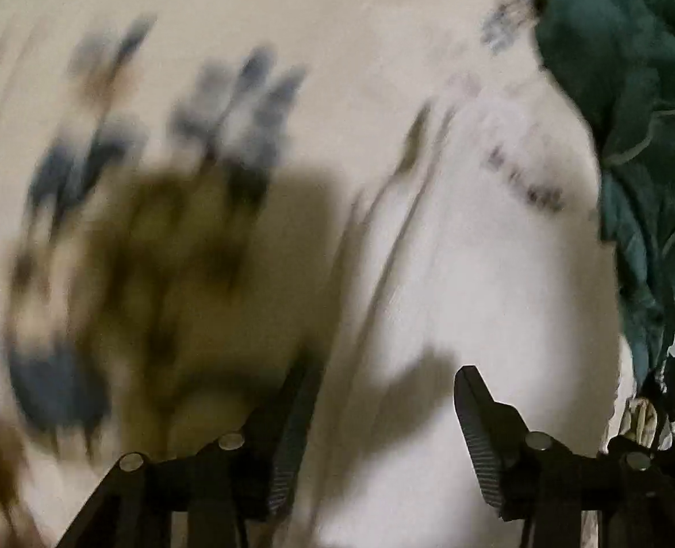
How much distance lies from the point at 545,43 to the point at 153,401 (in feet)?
1.756

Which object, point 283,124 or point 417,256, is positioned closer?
point 283,124

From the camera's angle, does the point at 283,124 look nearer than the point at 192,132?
No

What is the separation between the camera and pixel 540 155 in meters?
0.297

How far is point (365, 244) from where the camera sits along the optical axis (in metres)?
0.174

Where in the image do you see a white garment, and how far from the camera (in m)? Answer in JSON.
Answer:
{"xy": [470, 247], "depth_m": 0.216}

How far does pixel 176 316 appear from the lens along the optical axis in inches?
4.89

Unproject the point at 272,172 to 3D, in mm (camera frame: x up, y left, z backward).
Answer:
(45, 30, -151)

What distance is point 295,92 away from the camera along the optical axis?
16.0 centimetres

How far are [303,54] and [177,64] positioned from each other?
69 mm

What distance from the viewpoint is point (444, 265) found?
0.202 m

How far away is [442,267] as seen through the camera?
0.659 ft

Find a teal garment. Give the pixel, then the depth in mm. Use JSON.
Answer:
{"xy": [666, 149], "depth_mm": 393}

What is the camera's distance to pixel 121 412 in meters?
0.107

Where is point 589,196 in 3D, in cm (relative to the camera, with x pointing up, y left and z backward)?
(10.4, -32.2, -36.5)

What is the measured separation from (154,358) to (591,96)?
0.551 m

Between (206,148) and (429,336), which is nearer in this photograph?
(206,148)

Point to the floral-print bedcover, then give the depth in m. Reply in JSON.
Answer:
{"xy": [109, 189], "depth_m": 0.113}

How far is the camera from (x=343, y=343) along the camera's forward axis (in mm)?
161

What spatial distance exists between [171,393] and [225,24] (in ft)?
0.562
